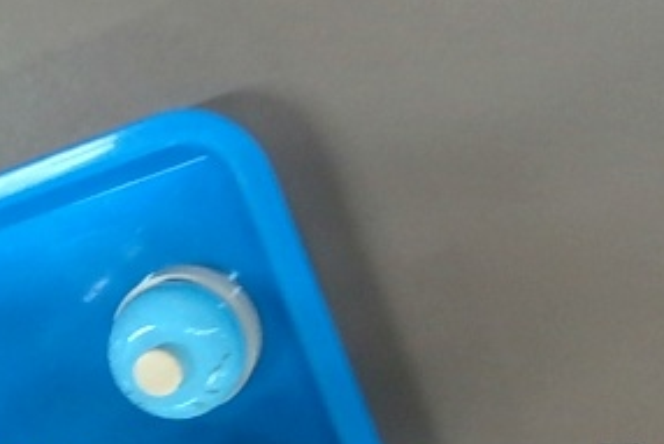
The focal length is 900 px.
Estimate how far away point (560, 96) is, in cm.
36.9
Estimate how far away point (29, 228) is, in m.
0.401
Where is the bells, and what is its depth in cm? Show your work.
Pixel: (182, 340)
Opposite edges: (116, 383), (250, 299)
Apparent size = √((250 − 116)² + (383 − 299)²) = 158 px
Physical size ≈ 6.4 cm
Depth = focal length × physical size / apparent size = 900 × 6.4 / 158 = 36.5 cm
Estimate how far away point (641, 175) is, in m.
0.371
